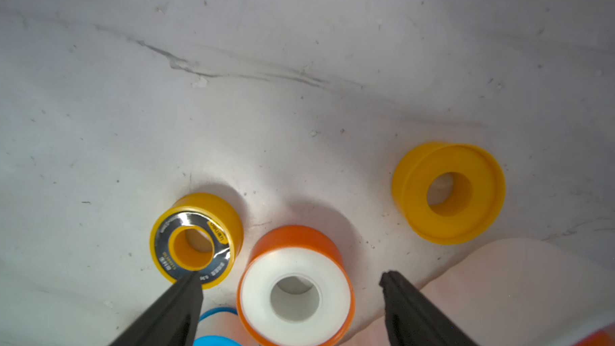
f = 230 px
How far in front of the end effector tip, along its axis, is the plain orange spool seen at (292, 235) in inches?
1.8 inches
What lateral offset do the fingertips have to make up to be aligned with the plain orange spool seen at (292, 235) in inches?
0.1 inches right
